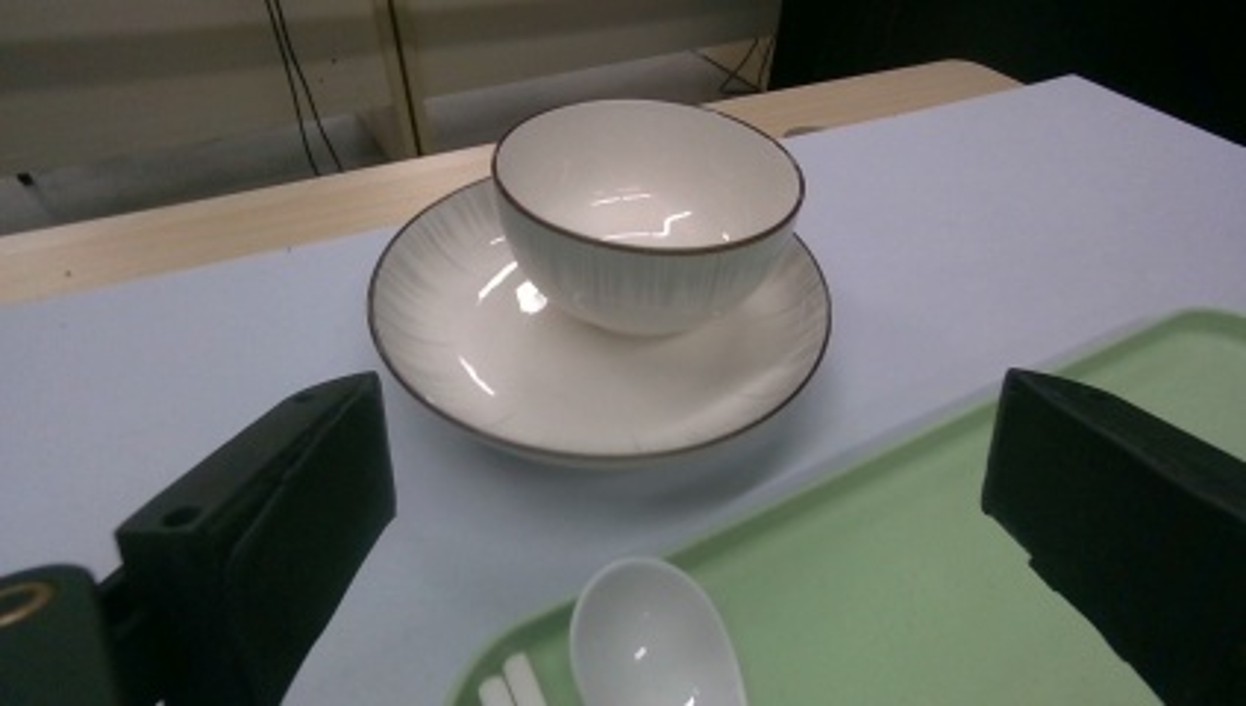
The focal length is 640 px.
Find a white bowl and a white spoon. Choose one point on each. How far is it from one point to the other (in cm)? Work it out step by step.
White bowl: at (647, 207), depth ≈ 28.5 cm
White spoon: at (656, 648), depth ≈ 16.9 cm
Difference across the image ≈ 14.3 cm
Depth difference = 28.5 - 16.9 = 11.6 cm
Distance = √(difference across the image² + depth difference²) = √(14.3² + 11.6²) = 18.4 cm
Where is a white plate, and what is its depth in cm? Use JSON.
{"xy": [486, 360], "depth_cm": 25.5}
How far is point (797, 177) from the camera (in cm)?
23.7
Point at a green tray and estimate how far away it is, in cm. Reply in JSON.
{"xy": [909, 575], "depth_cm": 20.0}
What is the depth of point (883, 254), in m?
0.327
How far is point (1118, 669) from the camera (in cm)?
18.4
